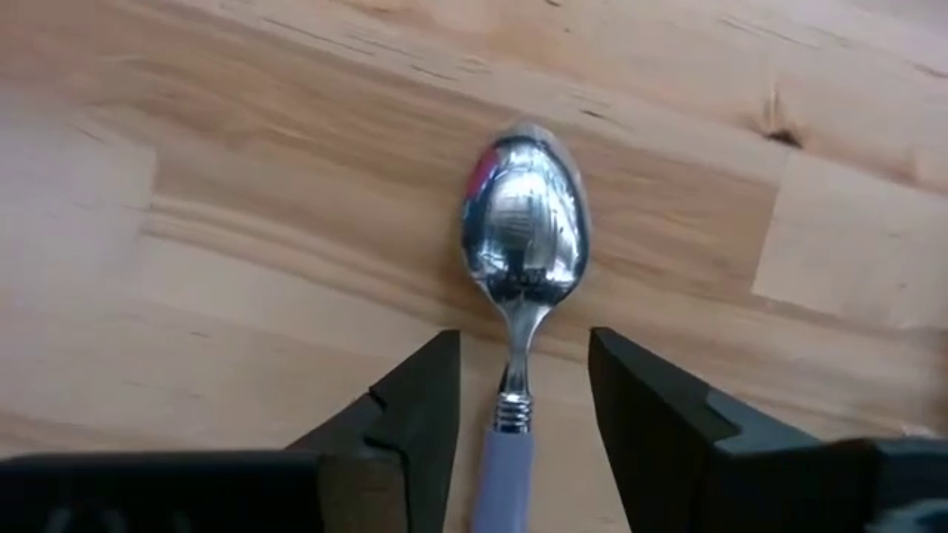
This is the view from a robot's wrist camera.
Check the wrist cam and decide if the hand goes up or down to aim at the silver spoon at (522, 222). up
Teleop check — nudging the hand 1.1 cm forward, would it still be short of the silver spoon at (522, 222)? yes
